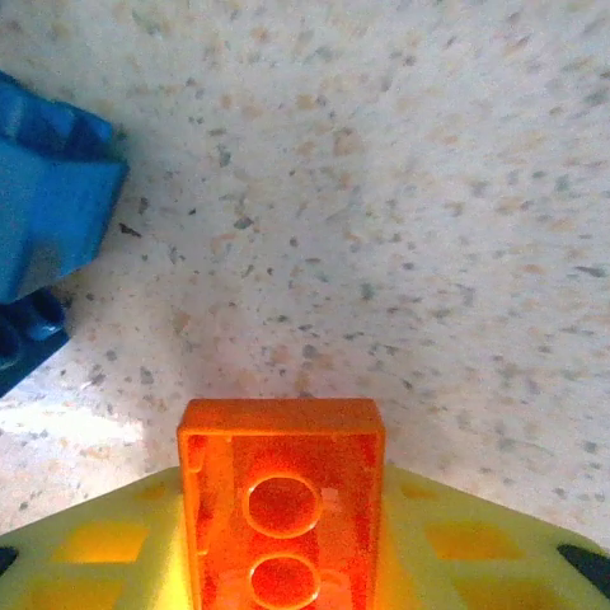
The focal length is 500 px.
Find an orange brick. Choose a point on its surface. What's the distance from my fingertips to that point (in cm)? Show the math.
Where the fingertips would meet: at (283, 494), depth ≈ 9.3 cm
Orange brick: at (281, 503), depth ≈ 8.7 cm
Forward = object depth - fingertip depth = 8.7 - 9.3 = -0.6 cm
Right of the fingertips ≈ 0.0 cm
Down from the fingertips ≈ -0.1 cm
Distance = sqrt(forward^2 + right^2 + down^2) = sqrt((-0.6)^2 + 0.0^2 + (-0.1)^2) = 0.6 cm
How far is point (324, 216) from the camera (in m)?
0.090
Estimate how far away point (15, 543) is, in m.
0.064
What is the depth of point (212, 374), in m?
0.099
